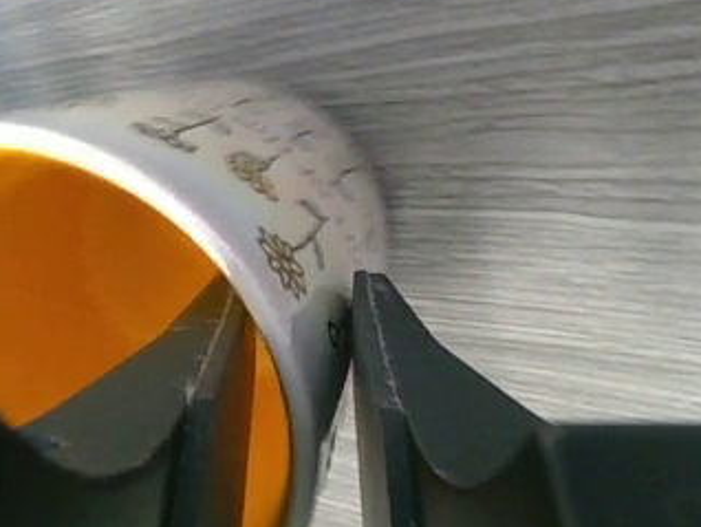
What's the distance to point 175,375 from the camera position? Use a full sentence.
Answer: The estimated depth of point 175,375 from the camera is 0.095 metres.
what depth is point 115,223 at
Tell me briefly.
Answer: From the lens, point 115,223 is about 0.187 metres away.
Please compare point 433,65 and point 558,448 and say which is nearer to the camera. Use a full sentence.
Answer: In the comparison between point 433,65 and point 558,448, the closer to the camera is point 558,448.
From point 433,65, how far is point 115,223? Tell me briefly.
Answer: The distance of point 433,65 from point 115,223 is about 0.081 metres.
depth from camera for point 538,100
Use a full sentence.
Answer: From the viewpoint of this photo, point 538,100 is 0.186 metres away.
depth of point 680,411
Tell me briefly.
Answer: The depth at point 680,411 is 0.196 metres.
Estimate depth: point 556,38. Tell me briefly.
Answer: Point 556,38 is at a depth of 0.178 metres.
